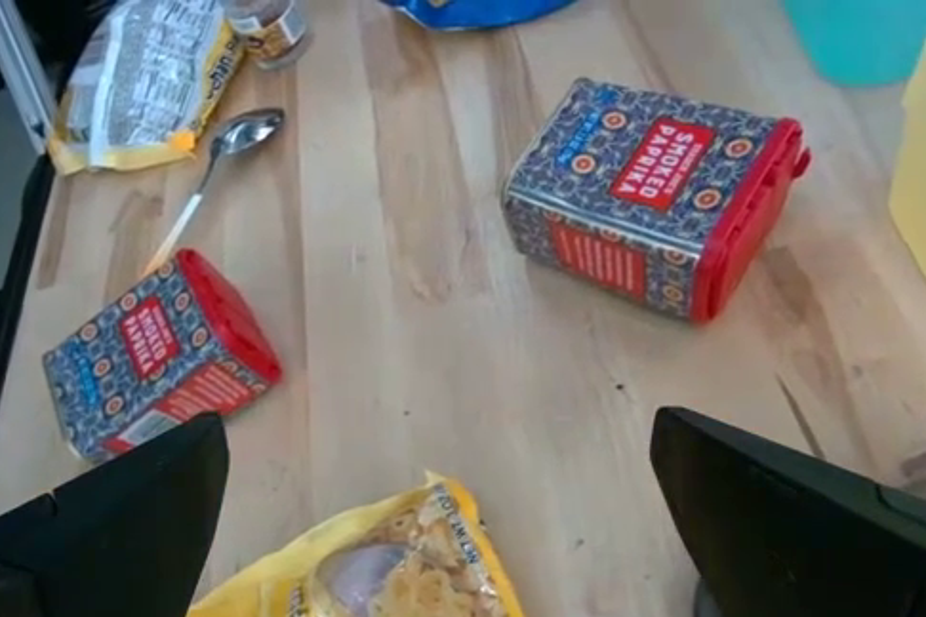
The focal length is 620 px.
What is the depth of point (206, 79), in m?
0.380
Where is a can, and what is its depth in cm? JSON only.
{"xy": [656, 172], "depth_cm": 21.0}
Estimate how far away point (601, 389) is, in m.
0.229
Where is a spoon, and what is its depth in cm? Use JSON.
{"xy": [250, 126], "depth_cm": 35.6}
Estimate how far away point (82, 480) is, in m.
0.078
